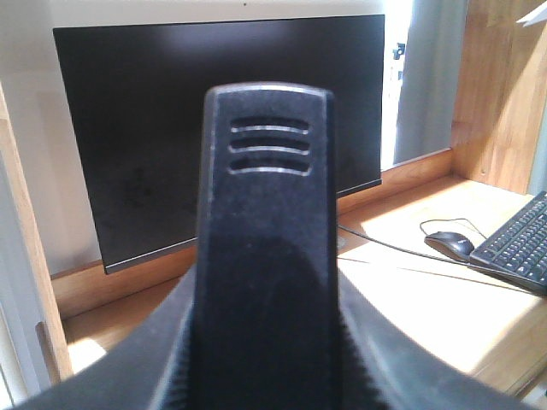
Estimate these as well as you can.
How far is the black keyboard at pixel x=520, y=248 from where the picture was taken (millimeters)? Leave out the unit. 772
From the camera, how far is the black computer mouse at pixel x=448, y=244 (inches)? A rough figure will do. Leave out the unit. 32
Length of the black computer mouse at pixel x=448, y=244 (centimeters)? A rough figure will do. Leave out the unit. 8
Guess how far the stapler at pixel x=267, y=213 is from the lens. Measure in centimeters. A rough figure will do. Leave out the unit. 10
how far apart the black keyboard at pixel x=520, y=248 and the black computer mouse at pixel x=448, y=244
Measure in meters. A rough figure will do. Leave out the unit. 0.12
